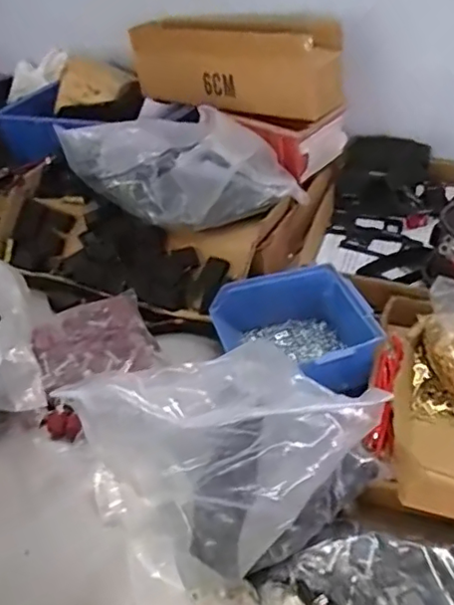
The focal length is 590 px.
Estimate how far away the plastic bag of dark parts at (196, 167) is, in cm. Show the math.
Endpoints: (56, 129), (306, 201)
Real size ≈ 29.7 cm
Size in pixels = sqrt((306 - 56)^2 + (201 - 129)^2) = 260 px
Distance = focal length * real size / size in pixels = 590 * 29.7 / 260 = 67.4 cm
